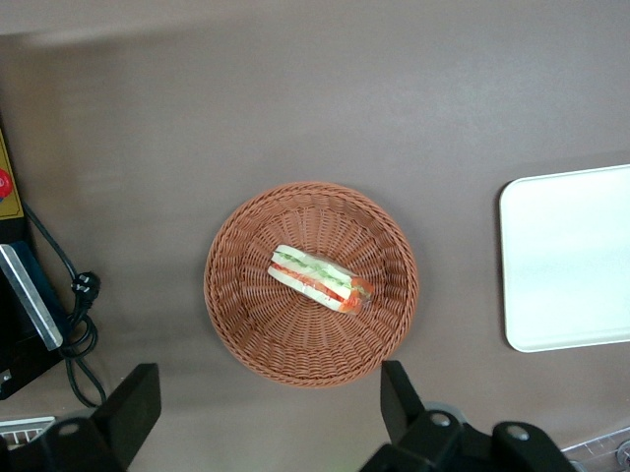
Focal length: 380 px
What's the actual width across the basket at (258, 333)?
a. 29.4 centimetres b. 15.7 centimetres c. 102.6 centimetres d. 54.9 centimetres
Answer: a.
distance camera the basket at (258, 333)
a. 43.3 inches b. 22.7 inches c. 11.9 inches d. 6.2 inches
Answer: b.
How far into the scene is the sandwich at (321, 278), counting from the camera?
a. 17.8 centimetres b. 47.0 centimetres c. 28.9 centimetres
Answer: b.
